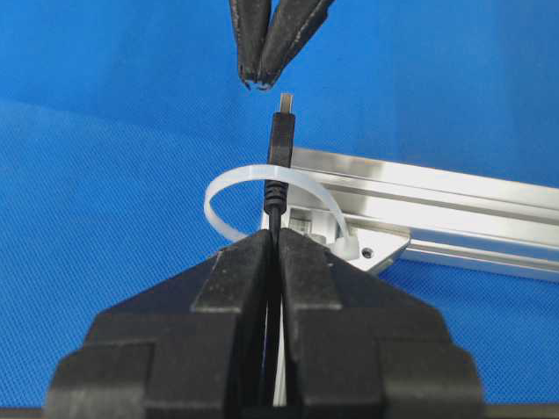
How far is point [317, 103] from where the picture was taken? Roughly 28.0 cm from the viewpoint.
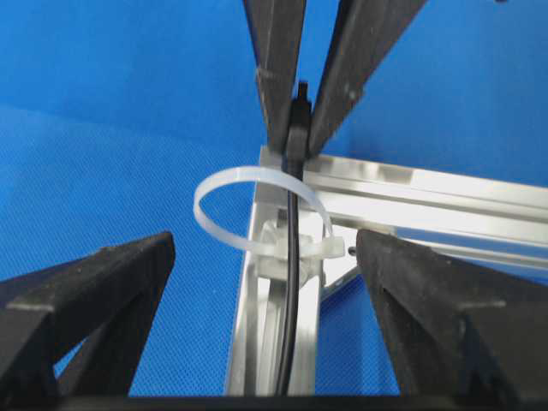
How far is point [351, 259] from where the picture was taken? Roughly 21.1 cm from the viewpoint.
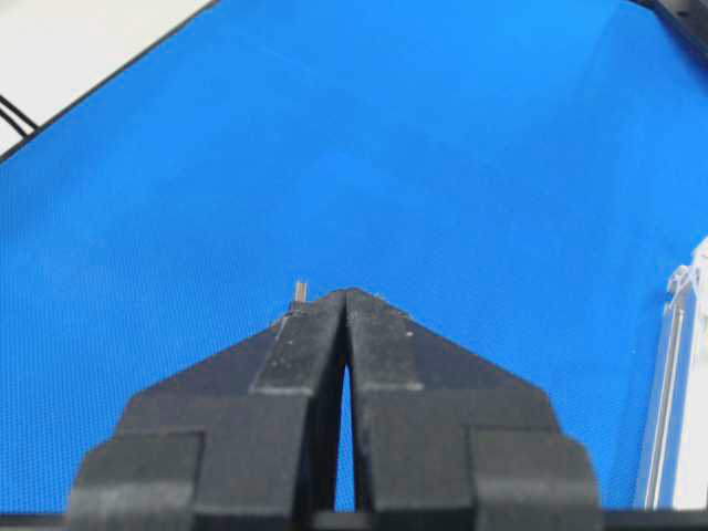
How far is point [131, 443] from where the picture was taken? Roughly 8.1 cm from the viewpoint.
